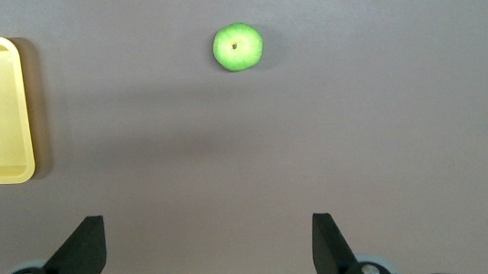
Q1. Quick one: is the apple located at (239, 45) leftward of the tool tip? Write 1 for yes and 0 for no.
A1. 0

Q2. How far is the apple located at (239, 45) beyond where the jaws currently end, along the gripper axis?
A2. 15.2 inches.

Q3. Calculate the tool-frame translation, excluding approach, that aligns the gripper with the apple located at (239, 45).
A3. Right 1.0 inches; up 3.5 inches.

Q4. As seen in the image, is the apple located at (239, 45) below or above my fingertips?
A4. Above.

